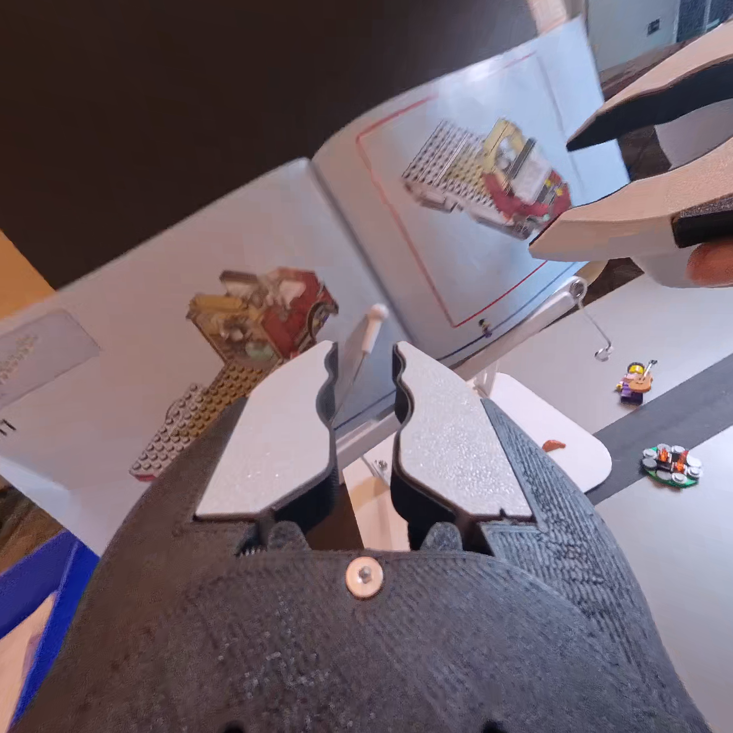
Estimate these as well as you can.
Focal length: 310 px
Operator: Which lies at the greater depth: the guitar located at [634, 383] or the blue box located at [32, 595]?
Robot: It's the blue box.
